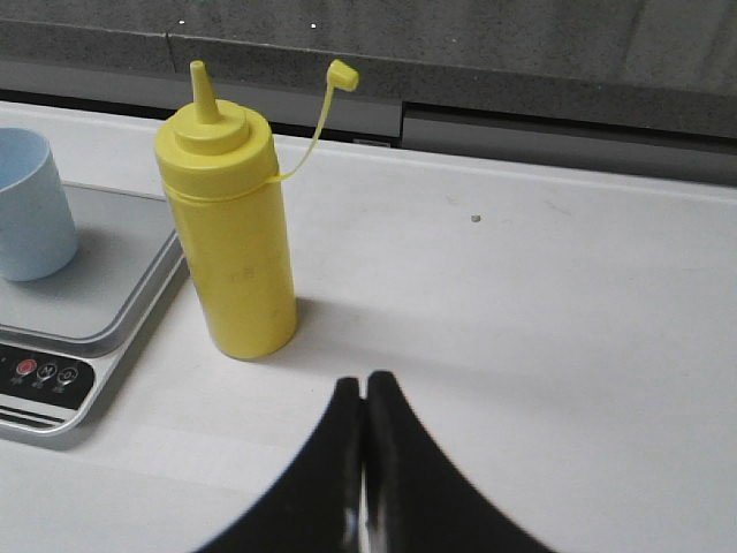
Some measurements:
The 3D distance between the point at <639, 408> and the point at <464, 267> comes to 15.9 cm.
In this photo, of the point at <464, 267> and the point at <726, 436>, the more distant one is the point at <464, 267>.
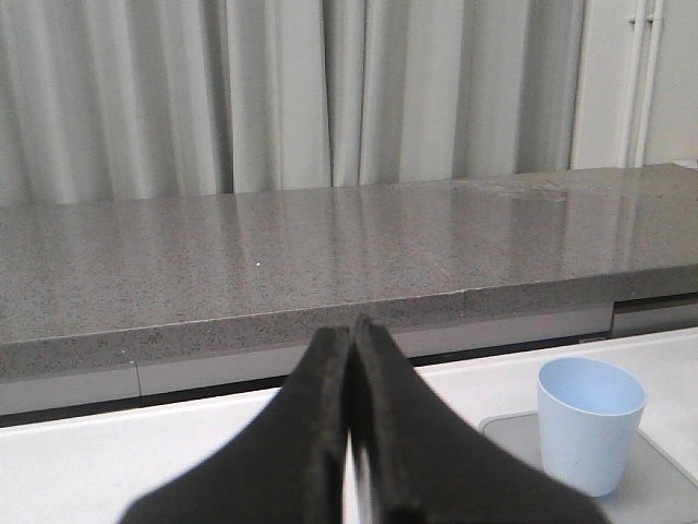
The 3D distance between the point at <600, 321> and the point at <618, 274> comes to 7.3 cm.
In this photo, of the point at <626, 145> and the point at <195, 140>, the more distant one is the point at <626, 145>.
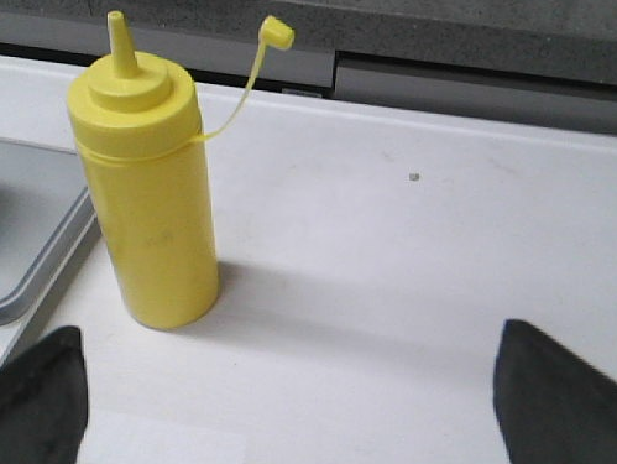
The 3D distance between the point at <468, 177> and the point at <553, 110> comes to 11.8 cm.
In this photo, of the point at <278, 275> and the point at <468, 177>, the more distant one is the point at <468, 177>.
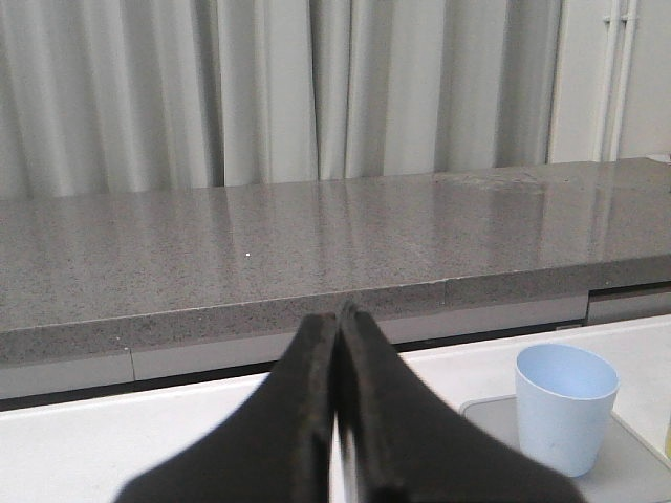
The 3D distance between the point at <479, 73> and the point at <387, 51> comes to 23.0 cm.
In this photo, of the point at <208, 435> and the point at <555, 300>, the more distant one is the point at <555, 300>.
